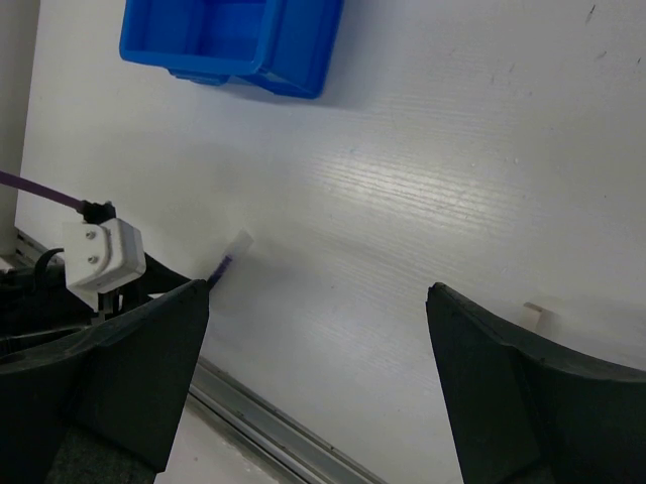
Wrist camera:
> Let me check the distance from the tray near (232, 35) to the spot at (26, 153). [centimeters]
53.5 centimeters
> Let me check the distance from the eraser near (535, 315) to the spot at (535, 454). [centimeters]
20.8 centimeters
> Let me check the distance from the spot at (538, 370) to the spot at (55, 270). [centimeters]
36.0 centimeters
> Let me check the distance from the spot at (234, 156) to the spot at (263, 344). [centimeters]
19.6 centimeters
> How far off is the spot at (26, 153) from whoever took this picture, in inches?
27.8 inches
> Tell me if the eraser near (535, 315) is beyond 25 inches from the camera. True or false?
false
